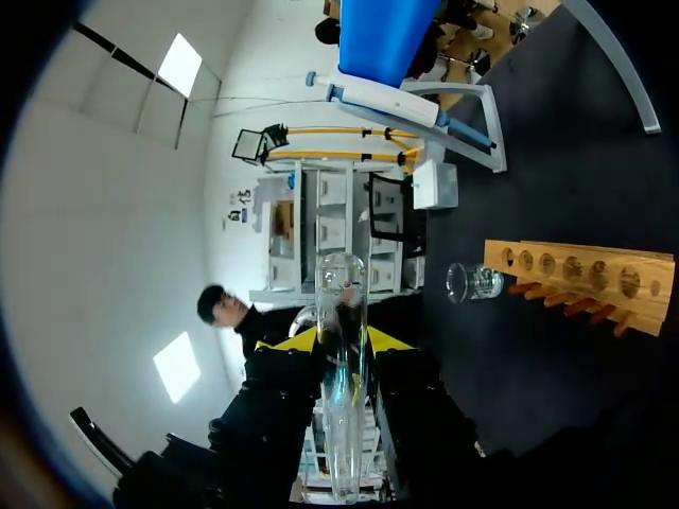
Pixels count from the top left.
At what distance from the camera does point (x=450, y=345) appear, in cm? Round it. It's roughly 46 cm from the lens.
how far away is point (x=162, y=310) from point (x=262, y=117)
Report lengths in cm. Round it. Roughly 228 cm in a straight line.
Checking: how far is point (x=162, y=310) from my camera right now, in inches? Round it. The camera is 60 in from point (x=162, y=310).
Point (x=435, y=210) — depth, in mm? It's 577 mm away.
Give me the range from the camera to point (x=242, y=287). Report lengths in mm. It's roughly 2353 mm from the lens.
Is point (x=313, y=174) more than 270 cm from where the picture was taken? no
